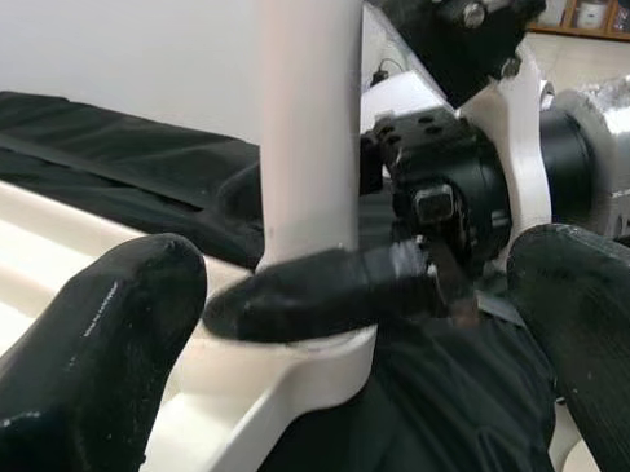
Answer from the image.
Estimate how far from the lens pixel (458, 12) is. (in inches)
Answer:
Estimated at 5.3 inches.
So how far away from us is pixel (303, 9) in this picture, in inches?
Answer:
5.5 inches, roughly.
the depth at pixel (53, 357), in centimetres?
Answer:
It's roughly 6.0 centimetres from the lens.
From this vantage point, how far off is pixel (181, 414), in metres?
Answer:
0.184 metres, roughly.
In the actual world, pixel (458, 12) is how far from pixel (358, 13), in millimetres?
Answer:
approx 29 millimetres
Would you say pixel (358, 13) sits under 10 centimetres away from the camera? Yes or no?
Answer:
no
